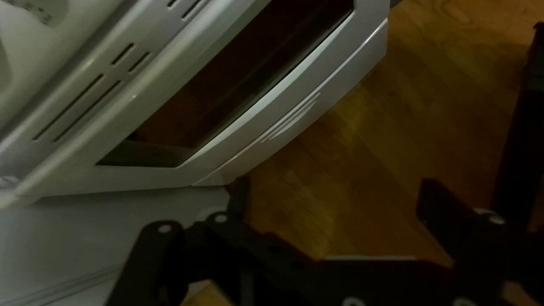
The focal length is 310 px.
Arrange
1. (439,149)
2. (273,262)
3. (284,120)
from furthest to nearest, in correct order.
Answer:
1. (439,149)
2. (284,120)
3. (273,262)

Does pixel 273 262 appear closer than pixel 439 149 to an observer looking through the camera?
Yes

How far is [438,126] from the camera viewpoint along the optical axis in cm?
91.3

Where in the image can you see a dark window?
(242, 76)

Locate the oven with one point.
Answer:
(204,97)

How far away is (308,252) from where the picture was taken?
100.7 centimetres

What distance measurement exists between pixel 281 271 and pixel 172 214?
67.5cm

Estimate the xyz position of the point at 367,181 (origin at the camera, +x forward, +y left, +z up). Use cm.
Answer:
(96.4, -28.9, -8.5)

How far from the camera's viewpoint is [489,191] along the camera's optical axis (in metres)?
0.862

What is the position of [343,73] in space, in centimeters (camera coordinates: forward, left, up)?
(71.6, -15.9, 18.5)

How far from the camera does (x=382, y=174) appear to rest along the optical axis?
95.2cm

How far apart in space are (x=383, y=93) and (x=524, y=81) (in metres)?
0.342

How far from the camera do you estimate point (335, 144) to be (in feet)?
3.287

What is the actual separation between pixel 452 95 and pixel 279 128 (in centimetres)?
54.8

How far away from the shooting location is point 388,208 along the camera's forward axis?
941 mm

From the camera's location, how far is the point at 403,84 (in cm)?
94.9

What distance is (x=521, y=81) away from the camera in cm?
80.0

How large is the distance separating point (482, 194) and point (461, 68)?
14.30 inches

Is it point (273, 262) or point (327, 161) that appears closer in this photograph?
point (273, 262)
